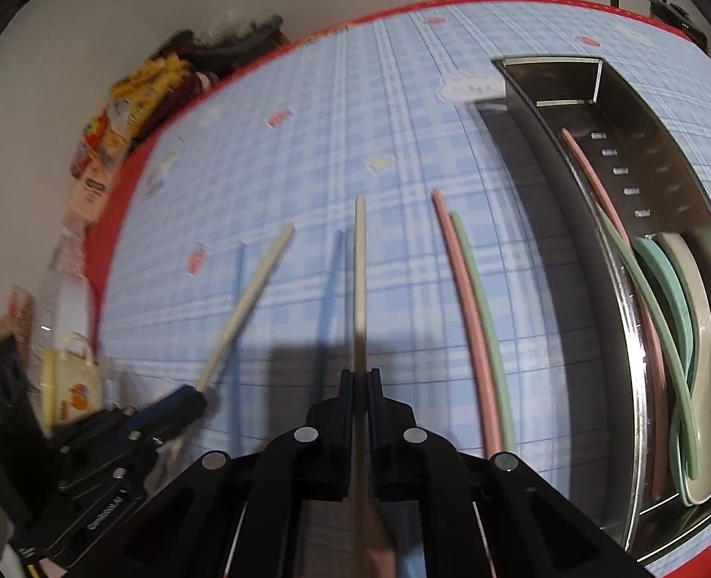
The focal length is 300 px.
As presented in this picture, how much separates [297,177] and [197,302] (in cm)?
12.8

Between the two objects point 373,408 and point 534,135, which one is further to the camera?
point 534,135

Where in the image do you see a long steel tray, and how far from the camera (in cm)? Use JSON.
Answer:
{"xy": [554, 173], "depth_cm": 12.5}

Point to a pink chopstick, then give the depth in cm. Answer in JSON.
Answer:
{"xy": [466, 308], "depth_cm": 13.9}

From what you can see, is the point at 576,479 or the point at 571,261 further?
the point at 571,261

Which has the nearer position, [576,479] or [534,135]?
[576,479]

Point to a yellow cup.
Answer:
(67, 386)

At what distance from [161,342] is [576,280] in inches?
12.34

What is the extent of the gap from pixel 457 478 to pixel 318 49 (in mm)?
440

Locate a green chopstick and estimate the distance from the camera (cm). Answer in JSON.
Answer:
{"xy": [488, 327], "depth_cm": 13.1}

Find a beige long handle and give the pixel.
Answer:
[360, 269]

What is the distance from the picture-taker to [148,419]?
0.123m

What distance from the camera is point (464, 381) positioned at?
130 mm

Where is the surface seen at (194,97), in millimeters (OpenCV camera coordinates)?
(-404, -486, 551)

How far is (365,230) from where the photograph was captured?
177mm

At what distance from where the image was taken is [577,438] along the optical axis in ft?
0.323

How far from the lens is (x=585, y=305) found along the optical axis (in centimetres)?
11.6

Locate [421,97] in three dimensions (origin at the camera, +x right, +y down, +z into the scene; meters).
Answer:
(0.052, -0.154, 0.198)

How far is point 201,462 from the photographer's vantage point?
6.3cm

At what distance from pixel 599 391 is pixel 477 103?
203mm

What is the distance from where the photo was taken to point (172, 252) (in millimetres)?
261

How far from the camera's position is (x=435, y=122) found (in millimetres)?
185
